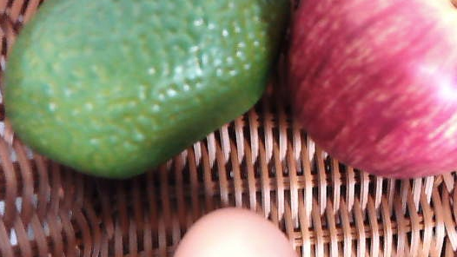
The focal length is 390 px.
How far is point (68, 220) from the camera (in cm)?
13.0
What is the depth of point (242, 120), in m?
0.145
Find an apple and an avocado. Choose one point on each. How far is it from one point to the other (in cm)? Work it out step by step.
Apple: pixel (404, 69), depth: about 8.1 cm
Avocado: pixel (139, 69), depth: about 8.9 cm
Difference across the image: about 5.6 cm
Depth difference = 8.9 - 8.1 = 0.8 cm
Distance = sqrt(difference across the image^2 + depth difference^2) = sqrt(5.6^2 + 0.8^2) = 5.7 cm
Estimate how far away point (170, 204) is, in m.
0.145
